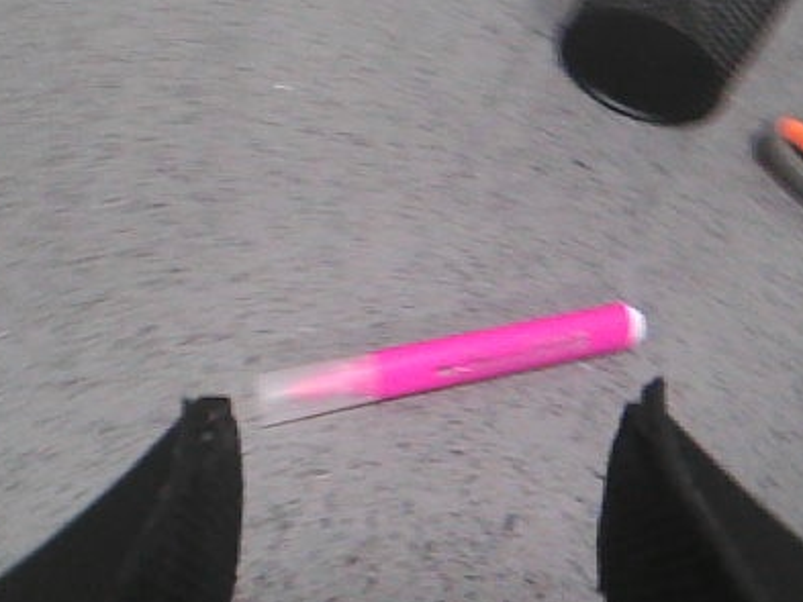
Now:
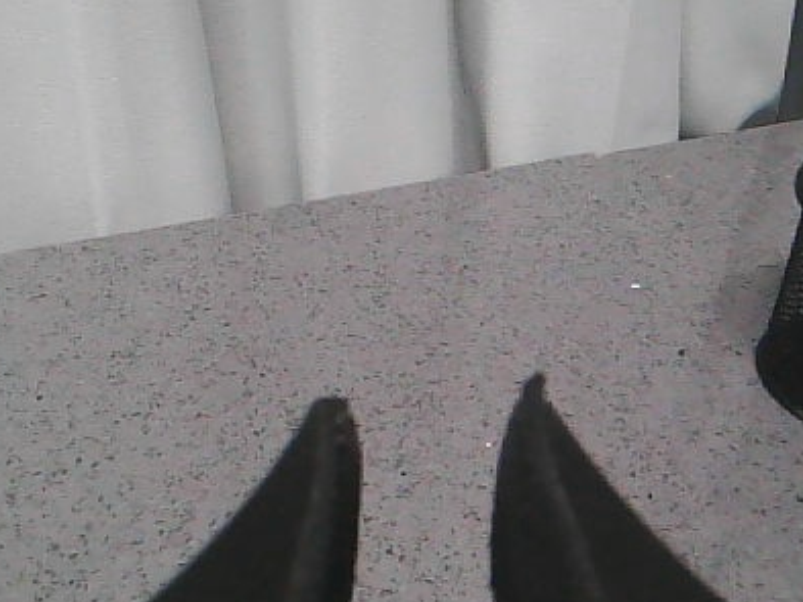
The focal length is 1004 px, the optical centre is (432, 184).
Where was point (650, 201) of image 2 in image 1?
out of view
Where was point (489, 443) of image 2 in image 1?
[282, 85]
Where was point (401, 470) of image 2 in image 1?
[185, 99]
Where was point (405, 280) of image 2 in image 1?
out of view
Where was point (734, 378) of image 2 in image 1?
[536, 57]
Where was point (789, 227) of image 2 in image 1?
out of view
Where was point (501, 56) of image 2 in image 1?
out of view
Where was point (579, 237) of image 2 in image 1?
out of view
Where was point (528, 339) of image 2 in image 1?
out of view
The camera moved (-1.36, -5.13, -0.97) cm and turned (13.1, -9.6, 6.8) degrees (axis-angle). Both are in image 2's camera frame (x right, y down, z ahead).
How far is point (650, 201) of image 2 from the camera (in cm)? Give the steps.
Same point in image 1: out of view, so can't triangulate
Depth ≈ 57.6 cm
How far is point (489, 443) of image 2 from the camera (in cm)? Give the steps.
Same point in image 1: (282, 85)
Lens distortion: small
With the camera's turn undone = (282, 85) rotated by (-13.1, 9.6, -6.8) degrees = (454, 324)
Disparity in y = 324 − 443 = -119 px
Pixels from centre = 324 − 184 = 140 px
Depth = (focal length × move down − pixels from centre × move ahead) ÷ disparity = (1004 × (-5.13) − 140 × (-0.97)) ÷ (-119) = (-5150.52 − (-135.8)) ÷ (-119) = -5014.72 ÷ (-119) = 42.1 cm
